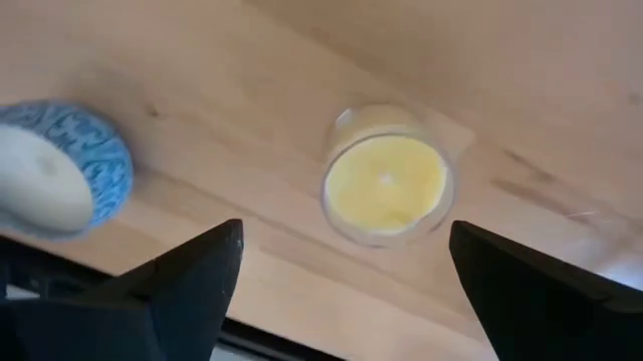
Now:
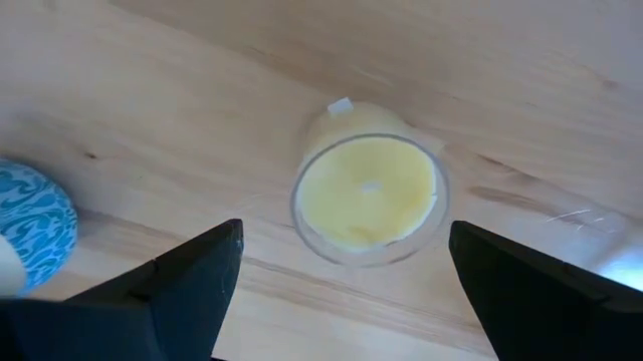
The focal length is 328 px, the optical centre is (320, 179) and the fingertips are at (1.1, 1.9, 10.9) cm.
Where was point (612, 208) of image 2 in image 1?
[619, 212]
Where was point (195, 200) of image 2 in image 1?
[241, 164]
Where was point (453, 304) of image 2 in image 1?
[457, 290]
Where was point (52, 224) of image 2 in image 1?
[118, 169]
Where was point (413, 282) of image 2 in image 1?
[420, 265]
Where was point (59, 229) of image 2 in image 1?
[122, 175]
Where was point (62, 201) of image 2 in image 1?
[125, 150]
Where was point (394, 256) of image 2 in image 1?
[404, 240]
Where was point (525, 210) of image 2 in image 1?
[540, 206]
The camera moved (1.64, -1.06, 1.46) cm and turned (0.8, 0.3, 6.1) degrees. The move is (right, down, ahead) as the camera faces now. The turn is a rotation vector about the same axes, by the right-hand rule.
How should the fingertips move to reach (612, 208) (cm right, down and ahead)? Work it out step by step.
Match in image 1: (619, 212)
Lens distortion: small
With the camera's turn undone = (619, 212) rotated by (-0.8, -0.3, -6.1) degrees = (618, 185)
Parallax in y = 185 - 208 = -23 px
Pixels from centre = 185 - 179 = 6 px
Depth = (focal length * move down - pixels from centre * move ahead) / parallax = (328 * (-1.06) - 6 * 1.46) / (-23) = (-347.68 - 8.76) / (-23) = -356.44 / (-23) = 15.5 cm
Right of the camera ≈ 14.0 cm
Down from the camera ≈ 1.4 cm
Offset = (right, down, depth) - fingertips = (14.0, 1.4, 15.5) - (1.1, 1.9, 10.9) = (12.9, -0.5, 4.6) cm
Between the fingers? no
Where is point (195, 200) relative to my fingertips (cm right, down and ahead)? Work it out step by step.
Match in image 1: (241, 164)
Lens distortion: small
With the camera's turn undone = (241, 164) rotated by (-0.8, -0.3, -6.1) degrees = (238, 177)
Parallax in x = 238 - 195 = 43 px
Pixels from centre = 238 - 320 = -82 px
Depth = (focal length * move right - pixels from centre * move ahead) / parallax = (328 * 1.64 - (-82) * 1.46) / 43 = (537.92 - (-119.72)) / 43 = 657.64 / 43 = 15.3 cm
Right of the camera = (x - centre x) * depth / focal length = (195 - 320) * 15.3 / 328 = -5.8 cm
Down from the camera = (y - centre y) * depth / focal length = (200 - 179) * 15.3 / 328 = 1.0 cm
Offset = (right, down, depth) - fingertips = (-5.8, 1.0, 15.3) - (1.1, 1.9, 10.9) = (-6.9, -0.9, 4.4) cm
Between the fingers? no
